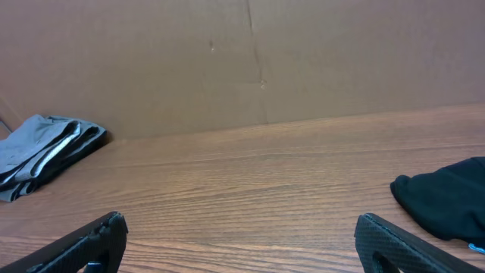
How big is the sideways gap from the hand to the black cloth at (440, 196), and which way?
(A) right: 24 cm (B) left: 24 cm
A

Tell me how far into the scene the black cloth at (440, 196) sits, measured from the camera.
(A) 47 cm (B) 30 cm
B

